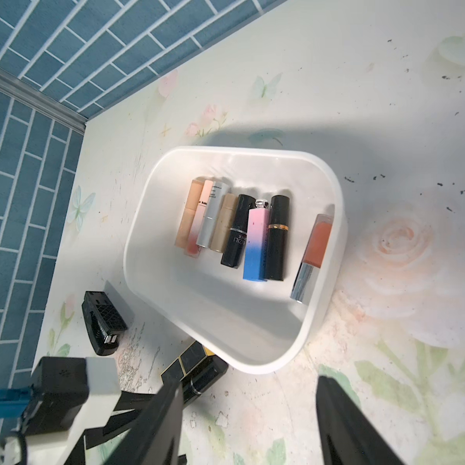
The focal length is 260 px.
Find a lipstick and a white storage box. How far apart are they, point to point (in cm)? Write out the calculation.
Lipstick: at (237, 235), depth ~ 28.9 cm
White storage box: at (242, 317), depth ~ 28.5 cm
Offset across the image ~ 8.3 cm
Depth offset = 28.9 - 28.5 = 0.4 cm
Total distance = sqrt(offset across the image**2 + depth offset**2) = sqrt(8.3**2 + 0.4**2) = 8.3 cm
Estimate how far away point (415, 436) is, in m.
0.18
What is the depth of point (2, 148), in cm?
57.7
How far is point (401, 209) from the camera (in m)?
0.22
